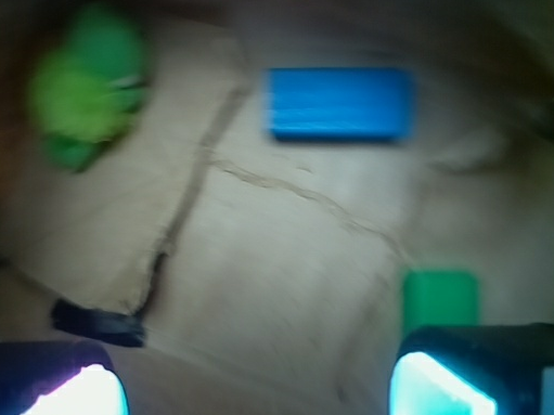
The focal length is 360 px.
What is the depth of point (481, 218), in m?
0.162
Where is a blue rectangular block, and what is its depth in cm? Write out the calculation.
Location: (337, 104)
Opposite edges: (340, 68), (340, 140)
Apparent span = 140 - 68 = 72 px
Actual span ~ 3.3 cm
Distance from the camera = focal length * actual span / apparent span = 360 * 3.3 / 72 = 16.5 cm
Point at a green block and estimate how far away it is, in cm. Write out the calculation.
Location: (441, 297)
Opposite edges: (403, 302), (478, 302)
Apparent span = 478 - 403 = 75 px
Actual span ~ 3.2 cm
Distance from the camera = focal length * actual span / apparent span = 360 * 3.2 / 75 = 15.4 cm
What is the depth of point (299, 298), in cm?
17.6
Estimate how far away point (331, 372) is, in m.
0.171
